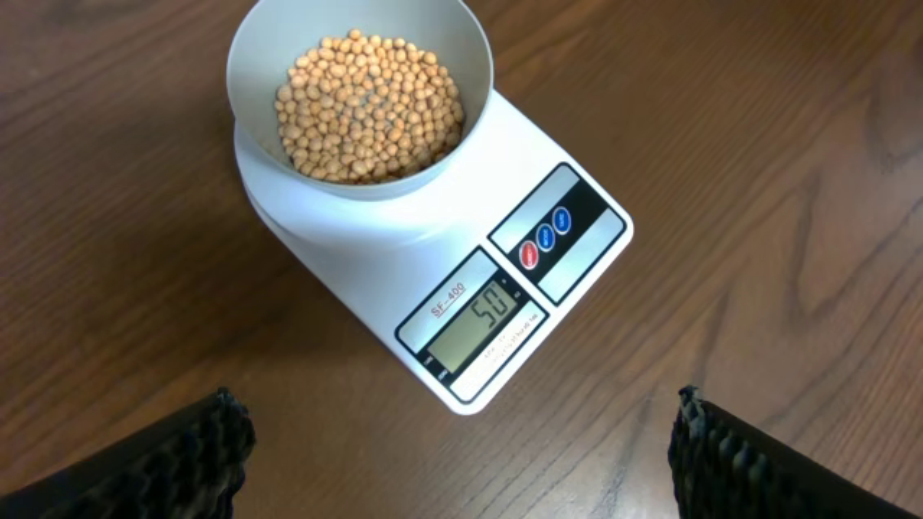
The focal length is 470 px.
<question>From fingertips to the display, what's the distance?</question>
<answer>about 16.0 centimetres</answer>
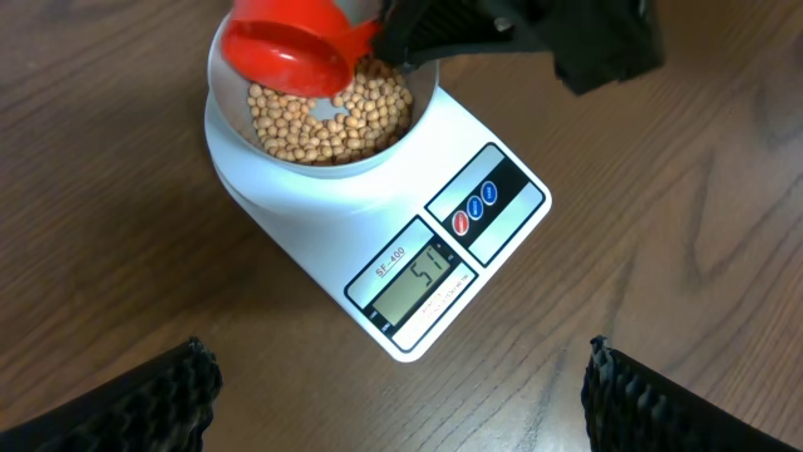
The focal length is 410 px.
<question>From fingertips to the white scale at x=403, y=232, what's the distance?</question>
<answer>about 16.4 centimetres</answer>
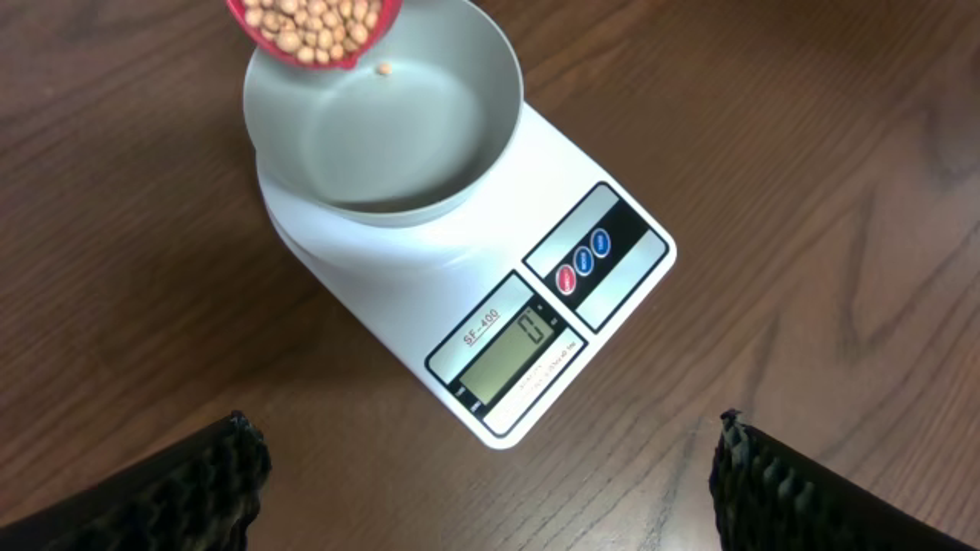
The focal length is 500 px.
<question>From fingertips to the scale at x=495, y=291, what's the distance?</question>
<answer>about 16.5 centimetres</answer>
